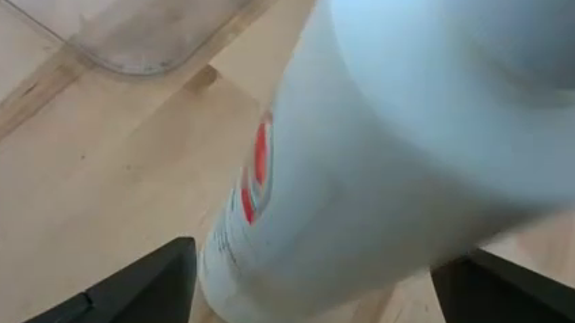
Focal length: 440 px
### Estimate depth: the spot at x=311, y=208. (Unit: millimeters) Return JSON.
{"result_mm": 72}

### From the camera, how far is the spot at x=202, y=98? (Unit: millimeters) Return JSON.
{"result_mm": 200}

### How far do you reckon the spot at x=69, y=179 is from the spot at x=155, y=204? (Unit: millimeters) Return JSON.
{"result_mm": 33}

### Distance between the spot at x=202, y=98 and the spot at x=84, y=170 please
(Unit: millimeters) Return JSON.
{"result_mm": 60}

